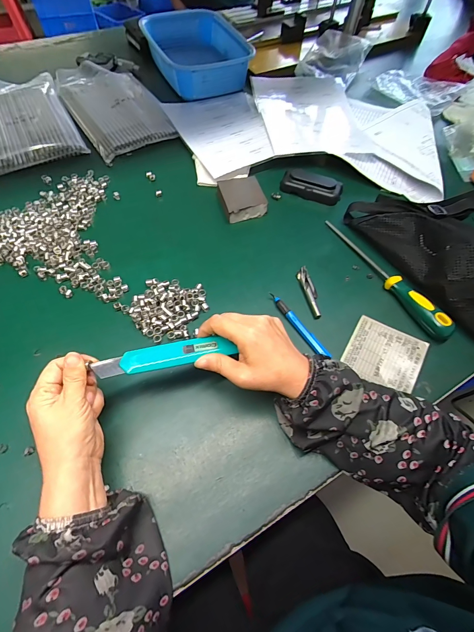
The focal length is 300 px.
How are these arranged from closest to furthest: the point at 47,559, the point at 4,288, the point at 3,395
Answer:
1. the point at 47,559
2. the point at 3,395
3. the point at 4,288

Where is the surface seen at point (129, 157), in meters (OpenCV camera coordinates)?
(-0.212, -0.312, 0.598)

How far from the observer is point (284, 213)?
1.736ft

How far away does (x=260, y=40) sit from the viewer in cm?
84.6

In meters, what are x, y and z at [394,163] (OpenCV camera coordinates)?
(0.319, -0.308, 0.615)

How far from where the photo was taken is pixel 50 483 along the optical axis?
0.818ft

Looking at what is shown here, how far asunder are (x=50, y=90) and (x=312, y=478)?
910 millimetres

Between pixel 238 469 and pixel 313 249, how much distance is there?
34.5cm

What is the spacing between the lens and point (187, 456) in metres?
0.330

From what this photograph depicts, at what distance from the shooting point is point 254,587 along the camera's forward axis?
41.2cm

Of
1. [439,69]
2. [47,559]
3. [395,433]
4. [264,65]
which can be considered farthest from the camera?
[264,65]

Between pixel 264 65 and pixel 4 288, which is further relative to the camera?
pixel 264 65

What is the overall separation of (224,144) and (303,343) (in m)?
0.430

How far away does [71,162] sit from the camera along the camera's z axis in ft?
1.900

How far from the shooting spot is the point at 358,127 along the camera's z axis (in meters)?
0.691

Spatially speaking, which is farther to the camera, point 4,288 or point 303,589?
point 4,288

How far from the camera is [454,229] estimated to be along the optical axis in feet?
1.383

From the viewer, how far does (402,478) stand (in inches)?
11.61

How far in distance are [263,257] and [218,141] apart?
0.951 ft

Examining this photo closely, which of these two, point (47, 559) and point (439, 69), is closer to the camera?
point (47, 559)

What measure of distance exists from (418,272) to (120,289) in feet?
1.411

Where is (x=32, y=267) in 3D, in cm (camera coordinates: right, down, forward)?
(-29.9, -7.2, 44.5)

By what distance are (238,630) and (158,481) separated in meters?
0.215
